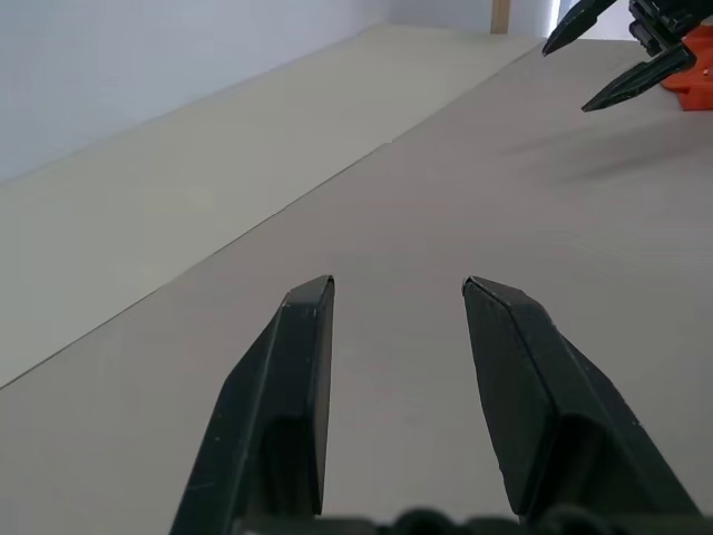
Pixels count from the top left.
Hey, which is nearer the camera, the point at column 150, row 304 or the point at column 321, row 190?
The point at column 150, row 304 is in front.
Tell me the distance between the camera and the point at column 310, row 486. (in centimetres)
Depth: 6.7 cm.
How far from the camera would you say the point at column 693, row 96 is, in centimetres?
Looks like 48.4 cm.
Depth estimate for the point at column 604, row 382, please. (in centimetres)
About 6.4 cm from the camera.
camera to the point at column 292, row 328 distance pls
(in centimetres)
Roughly 7.2 cm.
How far is the point at column 536, row 367 from where the picture was taken, in centimetres?
About 6.5 cm.
